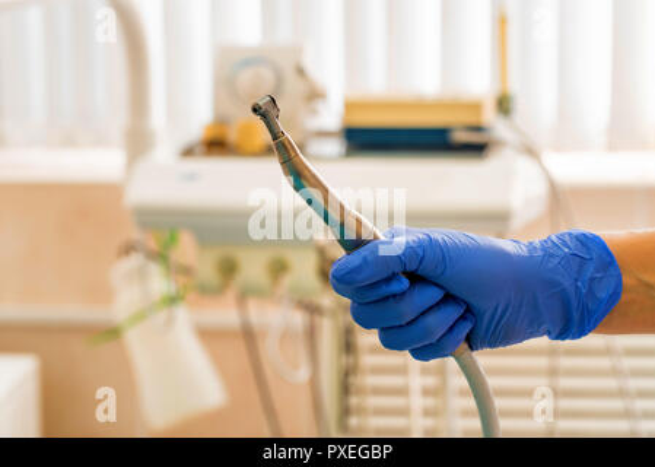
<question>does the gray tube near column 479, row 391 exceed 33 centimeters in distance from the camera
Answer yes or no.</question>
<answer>Yes.</answer>
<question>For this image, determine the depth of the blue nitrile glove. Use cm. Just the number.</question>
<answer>76</answer>
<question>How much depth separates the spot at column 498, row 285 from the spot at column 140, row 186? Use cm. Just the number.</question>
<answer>27</answer>
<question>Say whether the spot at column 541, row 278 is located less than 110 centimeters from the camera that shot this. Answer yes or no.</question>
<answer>Yes.</answer>
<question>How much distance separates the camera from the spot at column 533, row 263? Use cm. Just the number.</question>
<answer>81</answer>
